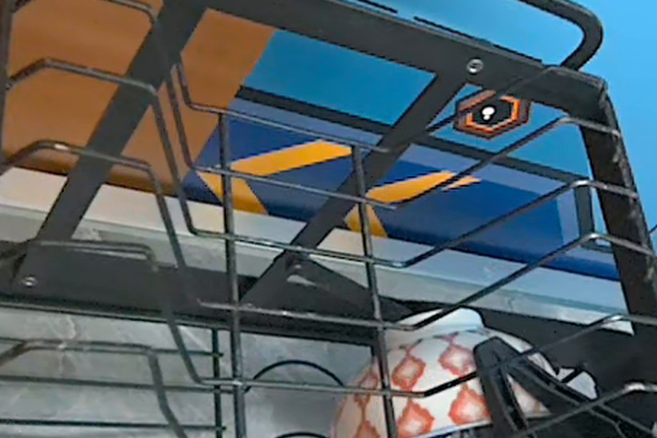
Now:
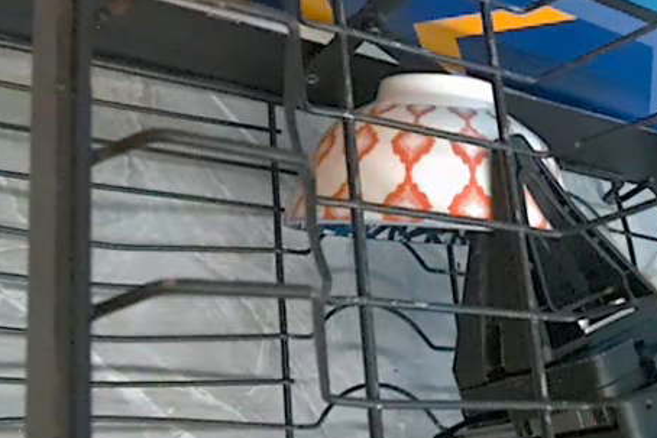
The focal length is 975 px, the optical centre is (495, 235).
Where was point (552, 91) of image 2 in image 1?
[472, 243]
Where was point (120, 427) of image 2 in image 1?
out of view
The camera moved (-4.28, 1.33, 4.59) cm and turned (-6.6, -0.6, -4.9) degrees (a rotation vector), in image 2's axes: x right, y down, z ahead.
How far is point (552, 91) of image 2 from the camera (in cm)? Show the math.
Same point in image 1: (472, 243)
Lens distortion: small, but non-square pixels can throw off triangulation
Depth by eye ≈ 61.4 cm
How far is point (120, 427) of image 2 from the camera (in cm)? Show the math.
Same point in image 1: out of view, so can't triangulate
Depth by eye ≈ 37.0 cm
